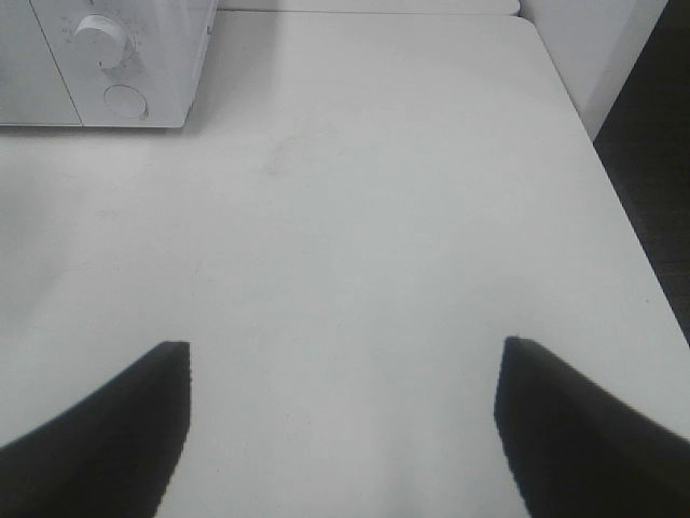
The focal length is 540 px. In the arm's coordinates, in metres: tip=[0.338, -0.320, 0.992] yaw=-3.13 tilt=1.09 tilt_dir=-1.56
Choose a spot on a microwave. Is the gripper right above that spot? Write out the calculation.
Microwave: at (163, 65)
Spot straight below the gripper: below the image
Gap right in the image ≈ -0.142 m
Gap up in the image ≈ 0.348 m
Image right, in the arm's axes = (cos(yaw), sin(yaw)) = (cos(-3.13), sin(-3.13)) = (-1.000, -0.012)
Image up, in the arm's axes = (-sin(yaw), cos(yaw)) = (0.012, -1.000)
Move = gap right × image right + gap up × image up = -0.142 × (-1.000, -0.012) + 0.348 × (0.012, -1.000) = (0.146, -0.346) m
New position = tip + move = (0.338, -0.320) + (0.146, -0.346) = (0.484, -0.666) m
Length of the move = √(0.146² + (-0.346)²) = 0.376 m
Lined up (within 0.02 m)? 0.376 ≥ 0.02, so no
